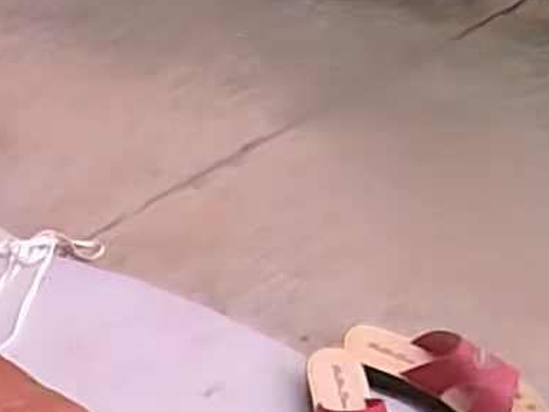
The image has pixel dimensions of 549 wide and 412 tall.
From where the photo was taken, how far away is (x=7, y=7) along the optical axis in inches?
75.25

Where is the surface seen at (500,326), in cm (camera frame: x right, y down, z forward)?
(28.0, 14.6, 108.4)

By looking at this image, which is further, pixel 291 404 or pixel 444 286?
pixel 444 286

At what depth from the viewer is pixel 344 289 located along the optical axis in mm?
1130

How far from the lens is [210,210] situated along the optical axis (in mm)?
1288

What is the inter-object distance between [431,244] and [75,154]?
0.603 m

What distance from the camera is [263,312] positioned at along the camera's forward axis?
109.2 centimetres

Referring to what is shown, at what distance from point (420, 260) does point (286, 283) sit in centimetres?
20.2

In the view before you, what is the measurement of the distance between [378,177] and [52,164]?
562 millimetres

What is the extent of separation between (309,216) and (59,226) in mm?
392

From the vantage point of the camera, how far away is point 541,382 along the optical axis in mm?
1018

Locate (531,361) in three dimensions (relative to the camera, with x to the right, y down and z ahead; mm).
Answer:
(302, 179, 1039)

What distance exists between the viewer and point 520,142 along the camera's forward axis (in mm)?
1533

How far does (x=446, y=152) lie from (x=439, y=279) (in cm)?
42.2

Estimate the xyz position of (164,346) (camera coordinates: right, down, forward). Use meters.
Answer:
(-0.141, 0.176, 1.053)

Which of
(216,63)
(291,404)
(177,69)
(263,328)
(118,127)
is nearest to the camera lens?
(291,404)

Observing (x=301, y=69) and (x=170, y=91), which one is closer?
(x=170, y=91)

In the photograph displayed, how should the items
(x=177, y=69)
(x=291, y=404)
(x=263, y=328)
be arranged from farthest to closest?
1. (x=177, y=69)
2. (x=263, y=328)
3. (x=291, y=404)

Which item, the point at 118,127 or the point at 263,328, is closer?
the point at 263,328

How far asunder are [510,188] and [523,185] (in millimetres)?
22

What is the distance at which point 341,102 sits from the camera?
1.730 meters

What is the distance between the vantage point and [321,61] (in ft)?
6.187

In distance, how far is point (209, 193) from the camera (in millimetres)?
1326
